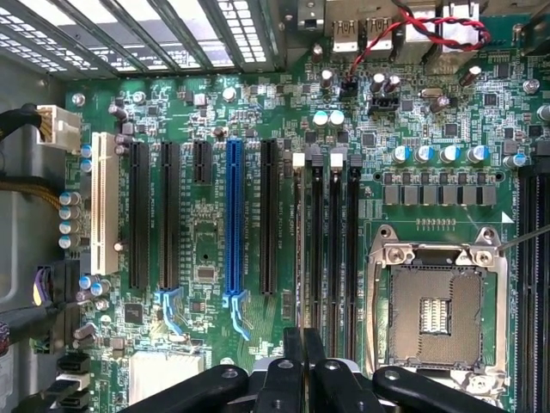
- In the actual world, pixel x=225, y=142 is how far from the ram @ x=300, y=258, in centimetres?
- Roughly 8.4 cm.
- Estimate the camera's range to the ram @ x=300, y=258. Answer in centimetres.
- Its depth is about 19.7 cm.
- is pixel x=45, y=359 more distant from the lens than pixel x=362, y=22
- yes
- Please give distance of pixel x=70, y=35 from pixel x=238, y=201. Answer in centimetres.
- I get 11.9 cm.
- How much distance separates the camera from pixel x=506, y=104, in centimetres?
- 18.8 cm or so.
- Determine whether pixel x=382, y=137 is positioned at a distance of less than 28 cm from the camera.
- yes
- How far do you reckon pixel x=382, y=137 is from pixel x=45, y=359, in centimetres?
- ~25.1 cm
- Between pixel x=225, y=142 and pixel x=70, y=35, what's closest to the camera?
- Pixel x=70, y=35 is closer.
